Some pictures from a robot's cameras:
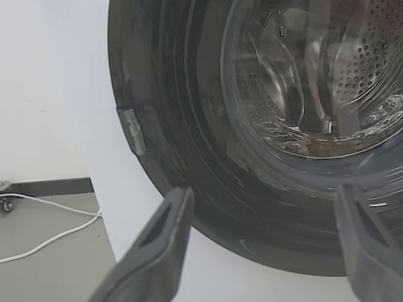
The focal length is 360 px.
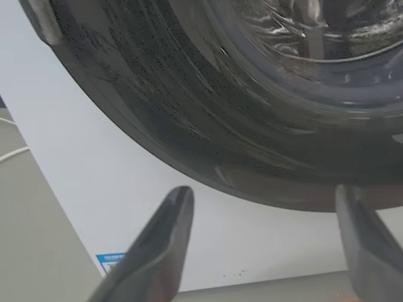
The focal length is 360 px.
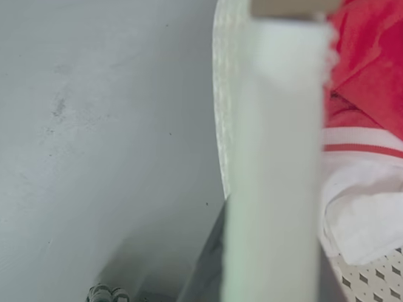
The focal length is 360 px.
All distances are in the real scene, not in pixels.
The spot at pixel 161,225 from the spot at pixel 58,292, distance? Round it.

about 0.16 metres

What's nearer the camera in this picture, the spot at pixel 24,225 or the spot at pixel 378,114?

the spot at pixel 378,114

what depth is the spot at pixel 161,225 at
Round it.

about 0.49 metres

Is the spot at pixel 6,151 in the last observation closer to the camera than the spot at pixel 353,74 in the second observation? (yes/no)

no

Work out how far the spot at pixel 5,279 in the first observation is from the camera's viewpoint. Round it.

about 0.89 metres

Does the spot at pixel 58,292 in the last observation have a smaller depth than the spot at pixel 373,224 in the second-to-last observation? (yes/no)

no

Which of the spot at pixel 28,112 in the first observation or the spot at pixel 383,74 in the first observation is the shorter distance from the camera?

the spot at pixel 383,74 in the first observation

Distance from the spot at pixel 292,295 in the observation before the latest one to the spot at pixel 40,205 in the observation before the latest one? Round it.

about 0.51 metres

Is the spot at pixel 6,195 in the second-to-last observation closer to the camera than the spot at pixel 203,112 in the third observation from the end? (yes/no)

no

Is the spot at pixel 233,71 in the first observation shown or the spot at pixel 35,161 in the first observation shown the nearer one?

the spot at pixel 233,71 in the first observation shown

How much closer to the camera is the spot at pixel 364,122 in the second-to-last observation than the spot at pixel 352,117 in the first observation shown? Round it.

0.12 metres

